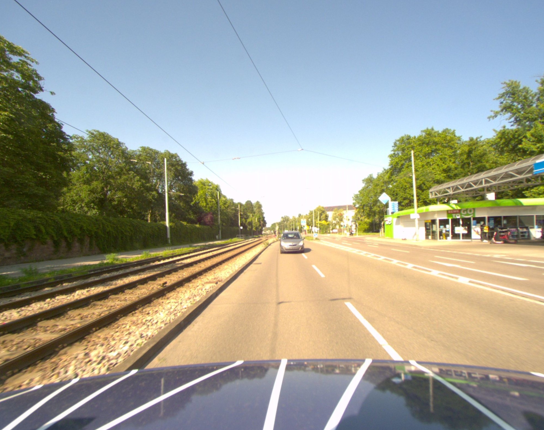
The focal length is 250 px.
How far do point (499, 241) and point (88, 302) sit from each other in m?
28.8

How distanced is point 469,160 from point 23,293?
196 ft

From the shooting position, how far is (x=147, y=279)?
9.93 meters

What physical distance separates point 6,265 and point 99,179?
67.7 ft

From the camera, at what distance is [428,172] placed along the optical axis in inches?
1947

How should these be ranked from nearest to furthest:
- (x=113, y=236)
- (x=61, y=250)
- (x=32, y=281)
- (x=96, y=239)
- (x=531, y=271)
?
1. (x=531, y=271)
2. (x=32, y=281)
3. (x=61, y=250)
4. (x=96, y=239)
5. (x=113, y=236)

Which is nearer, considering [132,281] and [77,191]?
[132,281]

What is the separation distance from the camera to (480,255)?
14163 millimetres

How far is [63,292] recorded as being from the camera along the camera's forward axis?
8.48m

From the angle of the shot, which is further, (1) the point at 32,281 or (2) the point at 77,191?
(2) the point at 77,191

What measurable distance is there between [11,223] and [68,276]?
20.1 feet

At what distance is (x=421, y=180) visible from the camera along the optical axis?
46.3 meters

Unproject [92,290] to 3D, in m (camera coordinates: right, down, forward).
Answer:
(-5.79, 2.48, 8.24)

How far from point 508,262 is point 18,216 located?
24.5 meters

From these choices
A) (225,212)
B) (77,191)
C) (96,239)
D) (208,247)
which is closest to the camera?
(96,239)

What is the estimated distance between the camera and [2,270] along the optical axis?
40.8 ft

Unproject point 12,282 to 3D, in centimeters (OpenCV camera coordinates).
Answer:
(-891, 236, 893)

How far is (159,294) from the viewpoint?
7.44 metres

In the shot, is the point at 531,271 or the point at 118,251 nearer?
the point at 531,271

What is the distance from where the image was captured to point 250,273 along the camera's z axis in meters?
10.2

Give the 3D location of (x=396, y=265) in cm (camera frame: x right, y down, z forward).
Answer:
(543, 223, 1042)

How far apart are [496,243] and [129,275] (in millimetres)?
27962

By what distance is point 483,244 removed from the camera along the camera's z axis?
67.6 ft
